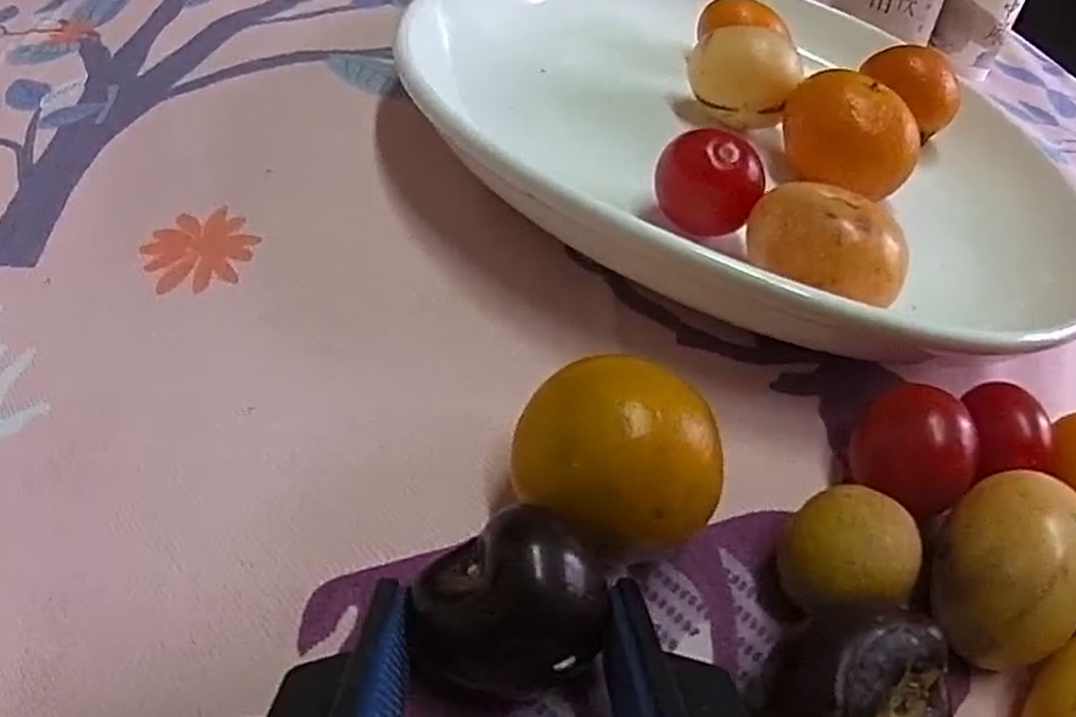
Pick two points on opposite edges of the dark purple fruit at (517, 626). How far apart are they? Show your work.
True span: about 2.6 cm
Opposite edges: (459, 549), (561, 683)
Span in the image = sqrt((561 - 459)^2 + (683 - 549)^2) = 168 px
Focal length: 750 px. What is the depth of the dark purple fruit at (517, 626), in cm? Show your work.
Distance from the camera = focal length * true span / span in the image = 750 * 2.6 / 168 = 11.6 cm
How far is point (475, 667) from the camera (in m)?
0.11
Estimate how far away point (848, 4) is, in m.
0.36
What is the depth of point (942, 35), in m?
0.37
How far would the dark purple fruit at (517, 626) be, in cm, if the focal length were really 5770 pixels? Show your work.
Distance from the camera = focal length * true span / span in the image = 5770 * 2.6 / 168 = 89.3 cm
